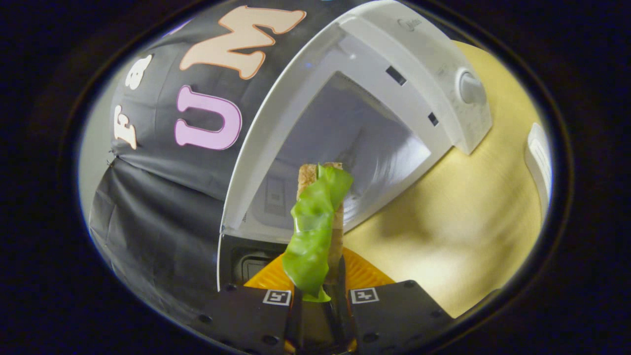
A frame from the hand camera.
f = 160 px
Q: State how much farther from the camera point [213, 175] is than point [262, 113]. No need to be exact. Use a full sentence.
A: Depth-wise, point [213, 175] exceeds point [262, 113] by 0.47 metres.
Q: Of the two, point [420, 152] and point [312, 295], which one is farther back? Use a full sentence.
A: From the camera's viewpoint, the farther of point [420, 152] and point [312, 295] is point [420, 152].
Q: Identify the one closer to the camera: point [362, 160] or point [332, 173]. Use a full sentence.
A: Comparing how far point [362, 160] and point [332, 173] are from the camera, the nearer is point [332, 173].
Q: Estimate depth: point [249, 125]. No need to be exact. Use a full sentence.
A: Looking through the camera, point [249, 125] is about 0.49 metres away.
